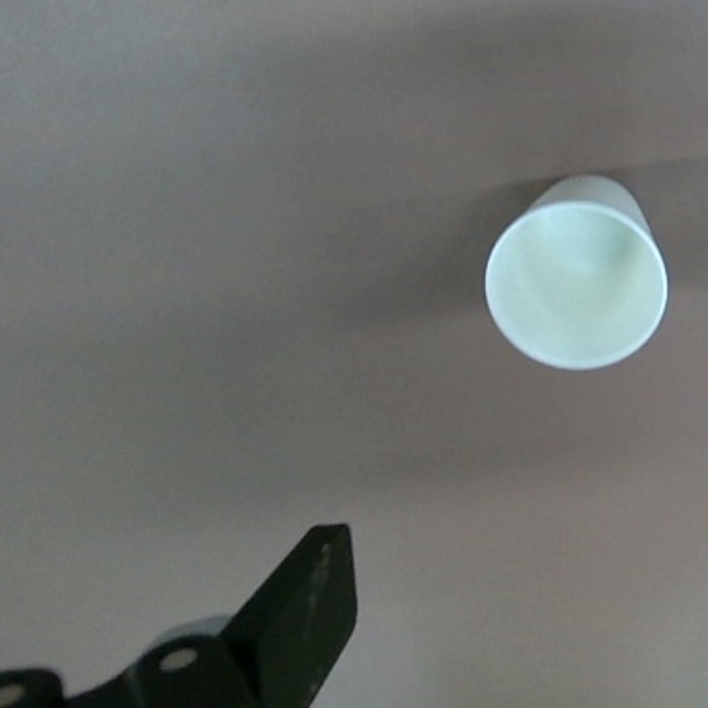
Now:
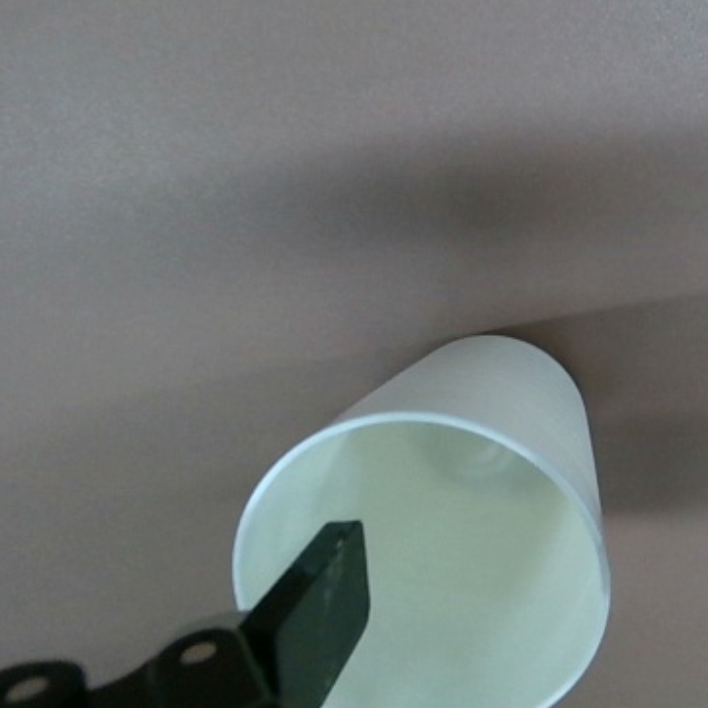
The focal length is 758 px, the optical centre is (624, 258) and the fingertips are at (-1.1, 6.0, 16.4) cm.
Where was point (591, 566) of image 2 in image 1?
[660, 274]
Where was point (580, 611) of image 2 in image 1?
[650, 304]
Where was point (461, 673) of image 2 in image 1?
[587, 337]
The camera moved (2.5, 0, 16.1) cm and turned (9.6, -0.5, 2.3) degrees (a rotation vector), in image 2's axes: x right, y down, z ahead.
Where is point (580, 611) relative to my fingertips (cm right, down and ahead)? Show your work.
Match in image 1: (650, 304)
Lens distortion: small
Corrected for the turn = (650, 304) rotated by (-9.6, 0.5, -2.3) degrees = (662, 433)
Shift in y = 433 − 611 = -178 px
Pixels from centre = 433 − 258 = 175 px
Depth = (focal length × move down − pixels from centre × move ahead) / shift = (758 × 0 − 175 × 16.1) / (-178) = (0 − 2817.5) / (-178) = -2817.5 / (-178) = 15.8 cm
Right of the camera = (x − centre x) × depth / focal length = (580 − 624) × 15.8 / 758 = -0.9 cm
Down from the camera = (y − centre y) × depth / focal length = (611 − 258) × 15.8 / 758 = 7.4 cm
Offset = (right, down, depth) − fingertips = (-0.9, 7.4, 15.8) − (-1.1, 6.0, 16.4) = (0.2, 1.4, -0.6) cm
Between the fingers? maybe
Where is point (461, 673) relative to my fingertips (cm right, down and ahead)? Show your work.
Match in image 1: (587, 337)
Lens distortion: small
Corrected for the turn = (587, 337) rotated by (-9.6, 0.5, -2.3) degrees = (598, 470)
Shift in y = 470 − 673 = -203 px
Pixels from centre = 470 − 258 = 212 px
Depth = (focal length × move down − pixels from centre × move ahead) / shift = (758 × 0 − 212 × 16.1) / (-203) = (0 − 3413.2) / (-203) = -3413.2 / (-203) = 16.8 cm
Right of the camera = (x − centre x) × depth / focal length = (461 − 624) × 16.8 / 758 = -3.6 cm
Down from the camera = (y − centre y) × depth / focal length = (673 − 258) × 16.8 / 758 = 9.2 cm
Offset = (right, down, depth) − fingertips = (-3.6, 9.2, 16.8) − (-1.1, 6.0, 16.4) = (-2.5, 3.2, 0.4) cm
Between the fingers? no
